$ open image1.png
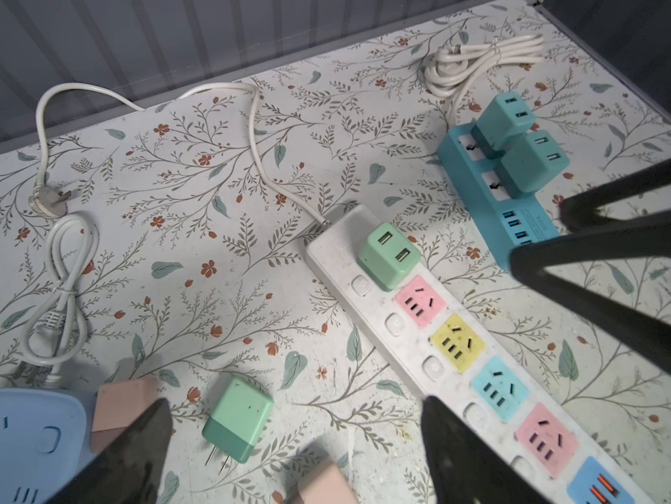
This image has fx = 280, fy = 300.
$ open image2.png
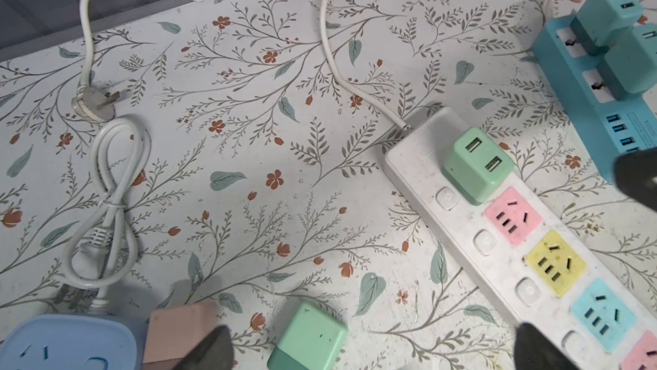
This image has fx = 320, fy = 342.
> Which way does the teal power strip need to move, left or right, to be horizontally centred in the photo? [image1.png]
left
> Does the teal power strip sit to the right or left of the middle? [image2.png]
right
